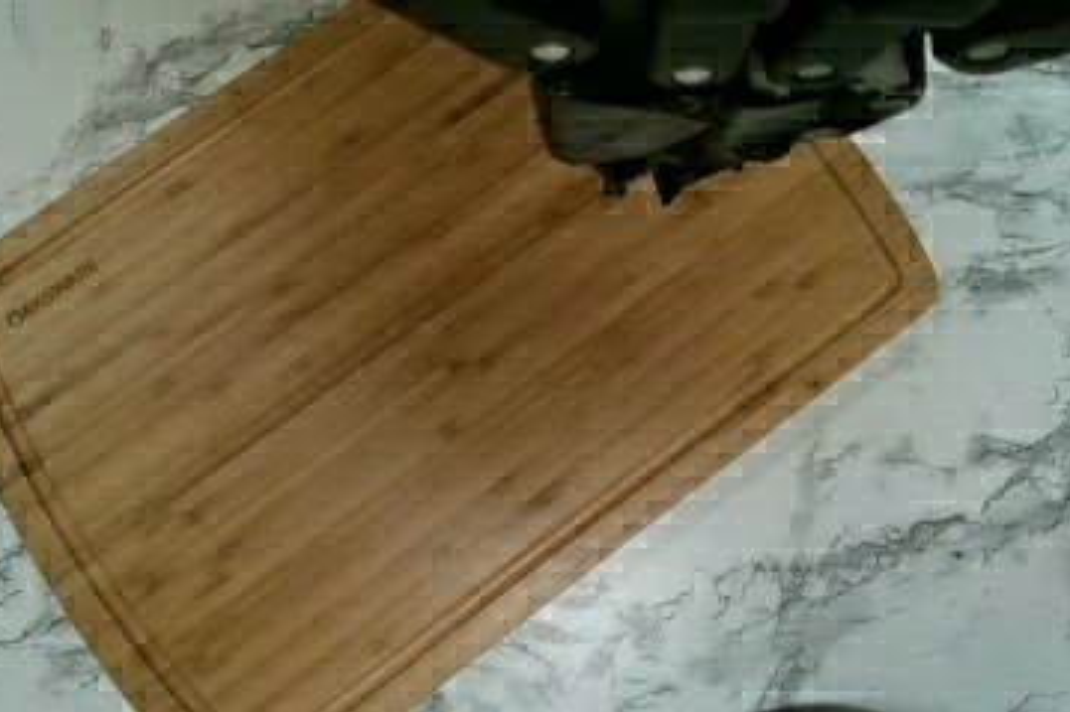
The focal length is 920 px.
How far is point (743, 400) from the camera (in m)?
0.421
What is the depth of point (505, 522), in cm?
41.4
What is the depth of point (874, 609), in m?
0.417
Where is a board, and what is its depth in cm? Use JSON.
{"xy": [403, 415], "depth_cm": 42.5}
